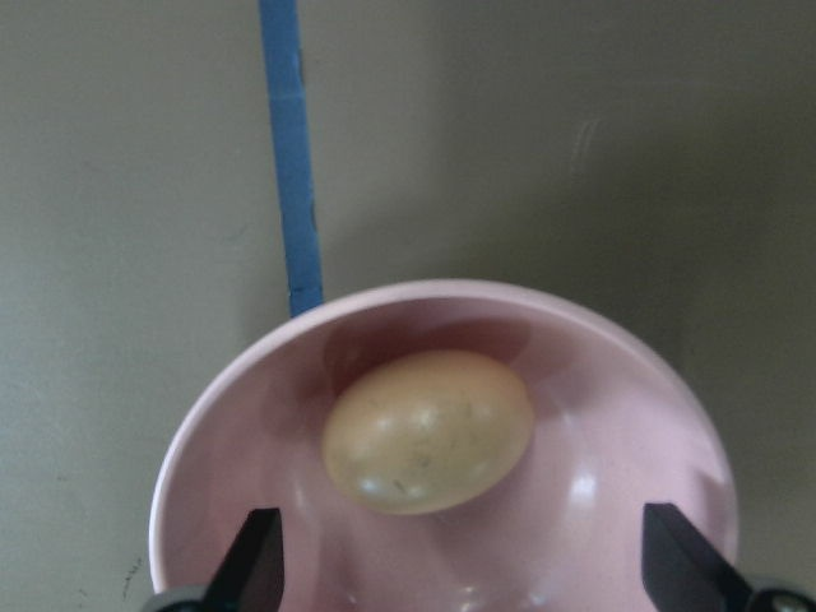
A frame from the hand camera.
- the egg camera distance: 15.3 cm
